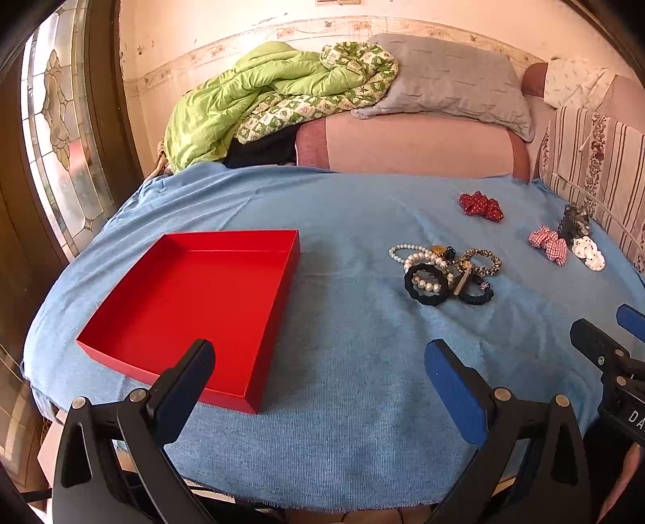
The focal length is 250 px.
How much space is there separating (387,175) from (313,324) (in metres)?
0.530

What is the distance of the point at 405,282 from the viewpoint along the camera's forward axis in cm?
26.6

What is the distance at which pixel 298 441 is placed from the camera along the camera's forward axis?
0.152 metres

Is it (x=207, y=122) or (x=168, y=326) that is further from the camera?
(x=207, y=122)

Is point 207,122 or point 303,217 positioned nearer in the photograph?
point 303,217

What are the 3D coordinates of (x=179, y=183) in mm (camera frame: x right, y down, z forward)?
(-440, -270, 649)

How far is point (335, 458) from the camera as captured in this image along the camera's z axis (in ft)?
0.461

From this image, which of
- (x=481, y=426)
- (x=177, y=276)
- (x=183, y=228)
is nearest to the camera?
(x=481, y=426)

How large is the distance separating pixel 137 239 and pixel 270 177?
38.1 centimetres

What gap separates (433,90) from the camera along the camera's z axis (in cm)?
54.6

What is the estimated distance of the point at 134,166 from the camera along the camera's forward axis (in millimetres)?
901

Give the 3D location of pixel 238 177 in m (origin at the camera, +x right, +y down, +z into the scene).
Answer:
(-0.219, -0.244, 0.601)

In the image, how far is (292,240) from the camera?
34.0cm

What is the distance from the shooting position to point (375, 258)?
0.329m

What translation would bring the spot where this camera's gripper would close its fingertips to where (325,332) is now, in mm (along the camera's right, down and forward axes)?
(5, 26, 105)

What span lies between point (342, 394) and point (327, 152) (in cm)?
66.2

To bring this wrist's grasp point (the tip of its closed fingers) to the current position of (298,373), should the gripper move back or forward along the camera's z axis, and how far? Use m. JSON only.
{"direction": "forward", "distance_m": 0.070}

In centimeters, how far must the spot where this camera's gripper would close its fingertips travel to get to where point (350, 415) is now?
8.9

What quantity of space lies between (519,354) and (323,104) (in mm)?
741

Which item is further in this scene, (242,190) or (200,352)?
(242,190)

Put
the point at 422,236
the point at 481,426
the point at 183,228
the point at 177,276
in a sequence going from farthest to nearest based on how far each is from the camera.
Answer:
1. the point at 183,228
2. the point at 422,236
3. the point at 177,276
4. the point at 481,426

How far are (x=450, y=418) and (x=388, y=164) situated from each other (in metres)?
0.675

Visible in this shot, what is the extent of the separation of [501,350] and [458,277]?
121mm

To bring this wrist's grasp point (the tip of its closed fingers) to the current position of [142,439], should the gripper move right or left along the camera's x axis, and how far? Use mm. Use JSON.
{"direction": "left", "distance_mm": 49}

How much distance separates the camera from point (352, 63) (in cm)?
53.4

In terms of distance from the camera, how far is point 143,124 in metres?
0.869

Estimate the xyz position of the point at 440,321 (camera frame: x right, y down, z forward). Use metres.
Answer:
(0.120, 0.053, 0.226)
